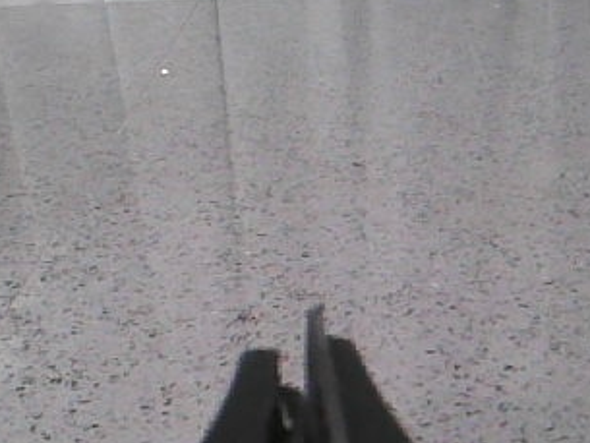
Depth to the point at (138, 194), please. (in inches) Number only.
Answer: 16.5
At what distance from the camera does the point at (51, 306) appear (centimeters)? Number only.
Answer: 33.5
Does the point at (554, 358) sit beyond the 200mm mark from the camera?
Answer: yep
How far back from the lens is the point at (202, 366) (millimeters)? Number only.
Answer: 298
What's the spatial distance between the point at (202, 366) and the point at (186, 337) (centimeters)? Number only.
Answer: 1.8
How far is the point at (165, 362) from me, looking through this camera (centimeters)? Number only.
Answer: 30.1
